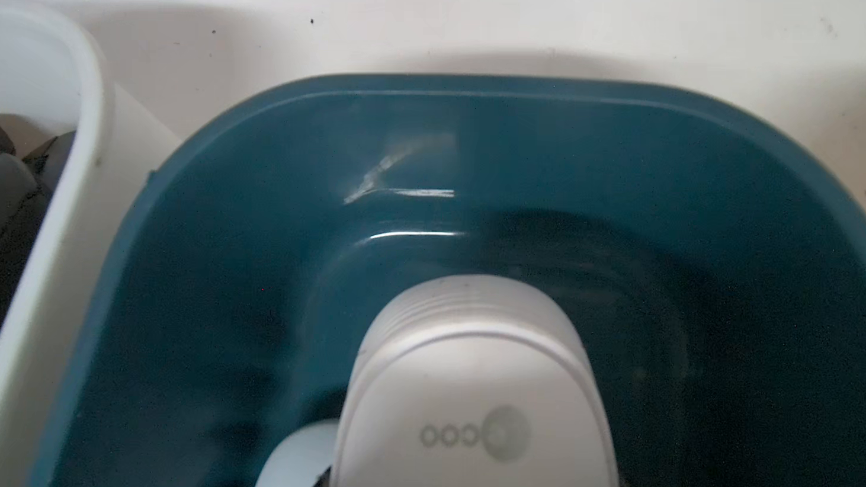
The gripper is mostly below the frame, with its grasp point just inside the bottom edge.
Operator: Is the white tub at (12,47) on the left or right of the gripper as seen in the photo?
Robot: Easy: left.
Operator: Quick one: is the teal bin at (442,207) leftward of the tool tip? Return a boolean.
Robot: True
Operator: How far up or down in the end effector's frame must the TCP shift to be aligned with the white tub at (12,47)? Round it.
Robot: Shift 3 in up.
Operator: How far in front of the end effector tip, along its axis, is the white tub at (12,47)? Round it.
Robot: About 3 in, forward only.
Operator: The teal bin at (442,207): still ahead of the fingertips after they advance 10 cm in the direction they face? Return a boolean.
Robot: False
